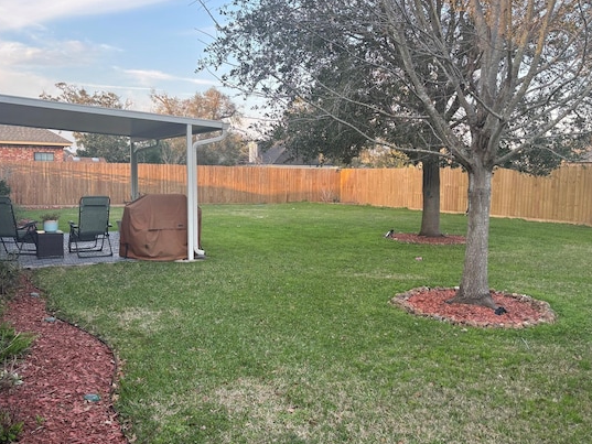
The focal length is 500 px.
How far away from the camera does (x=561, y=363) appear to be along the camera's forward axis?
4.05 meters

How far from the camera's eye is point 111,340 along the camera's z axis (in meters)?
4.48

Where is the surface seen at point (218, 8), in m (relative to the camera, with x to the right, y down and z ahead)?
(-1.02, -2.82, 6.70)

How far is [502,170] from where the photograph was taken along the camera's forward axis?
58.0 ft

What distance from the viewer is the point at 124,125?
31.4 ft

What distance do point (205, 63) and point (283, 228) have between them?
687 centimetres

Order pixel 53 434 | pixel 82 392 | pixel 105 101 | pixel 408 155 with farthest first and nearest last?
pixel 105 101 → pixel 408 155 → pixel 82 392 → pixel 53 434

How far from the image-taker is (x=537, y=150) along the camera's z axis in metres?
10.2

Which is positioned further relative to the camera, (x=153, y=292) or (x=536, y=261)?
(x=536, y=261)

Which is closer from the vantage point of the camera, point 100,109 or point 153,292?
point 153,292

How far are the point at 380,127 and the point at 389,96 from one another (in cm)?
123

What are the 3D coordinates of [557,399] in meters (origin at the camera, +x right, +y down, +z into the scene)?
(1.77, 1.21, 3.40)

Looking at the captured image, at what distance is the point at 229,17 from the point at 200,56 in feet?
2.64

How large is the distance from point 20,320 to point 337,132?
6.24m

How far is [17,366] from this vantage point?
3682 mm

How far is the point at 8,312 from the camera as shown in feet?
16.5

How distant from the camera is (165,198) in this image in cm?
873

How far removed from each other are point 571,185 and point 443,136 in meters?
12.1

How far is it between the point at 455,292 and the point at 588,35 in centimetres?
324

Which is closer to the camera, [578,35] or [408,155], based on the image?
[578,35]

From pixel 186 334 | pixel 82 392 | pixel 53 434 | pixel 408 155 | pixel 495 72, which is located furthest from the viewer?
pixel 408 155

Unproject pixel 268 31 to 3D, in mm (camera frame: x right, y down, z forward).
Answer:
(-362, -2515, 6685)

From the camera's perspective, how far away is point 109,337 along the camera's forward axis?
4.57 m
